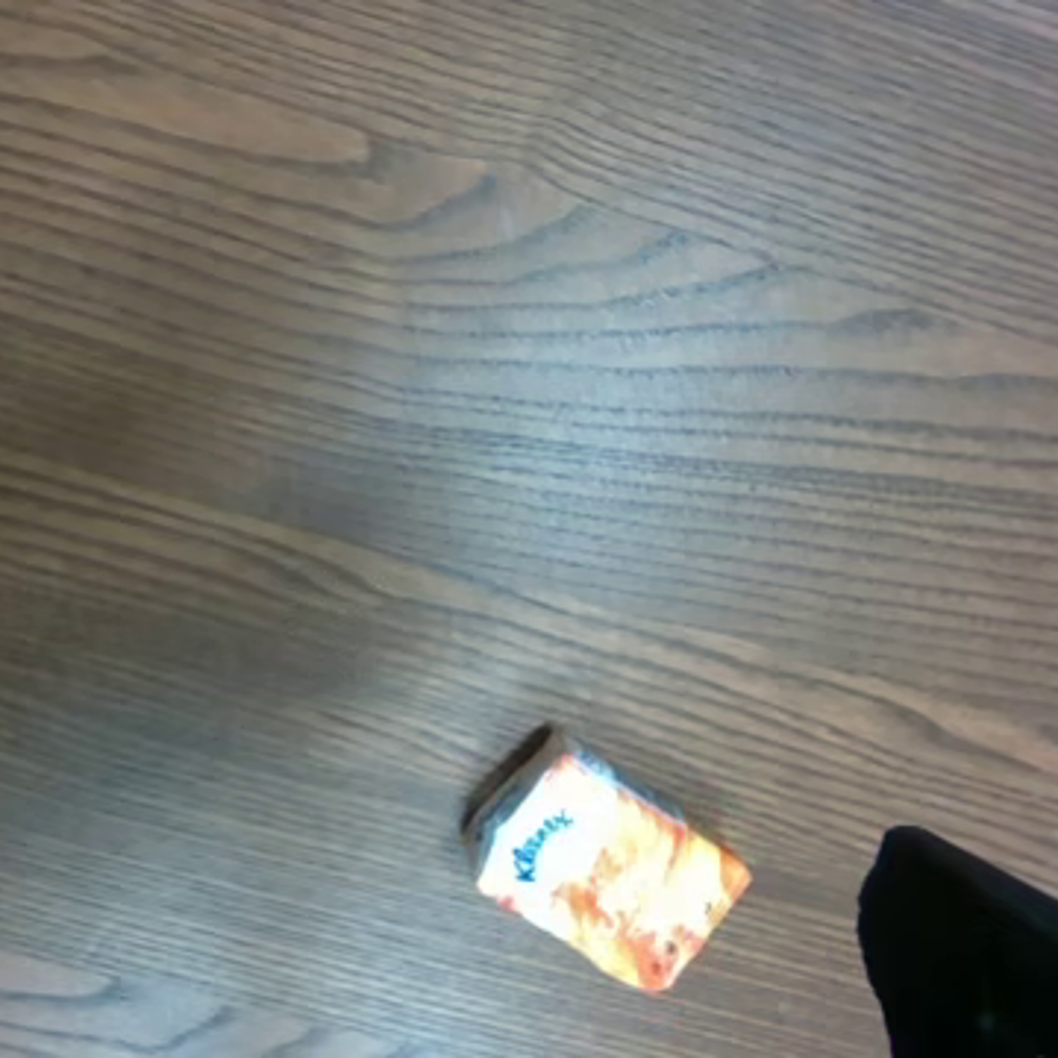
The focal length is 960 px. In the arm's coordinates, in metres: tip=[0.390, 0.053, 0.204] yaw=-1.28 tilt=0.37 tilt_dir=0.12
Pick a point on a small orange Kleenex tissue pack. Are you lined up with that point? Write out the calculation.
Small orange Kleenex tissue pack: at (612, 865)
Going straight down, the gripper lands at: (361, 578)
Error right in the picture ≈ 0.077 m
Error up in the picture ≈ -0.086 m
Picture right, in the arm's axes = (cos(yaw), sin(yaw)) = (cos(-1.28), sin(-1.28)) = (0.287, -0.958)
Picture up, in the arm's axes = (-sin(yaw), cos(yaw)) = (0.958, 0.287)
Move = error right × picture right + error up × picture up = 0.077 × (0.287, -0.958) + (-0.086) × (0.958, 0.287) = (-0.060, -0.098) m
New position = tip + move = (0.390, 0.053) + (-0.060, -0.098) = (0.330, -0.045) m
Distance to move = √((-0.060)² + (-0.098)²) = 0.115 m
Lined up (within 0.02 m)? 0.115 ≥ 0.02, so no
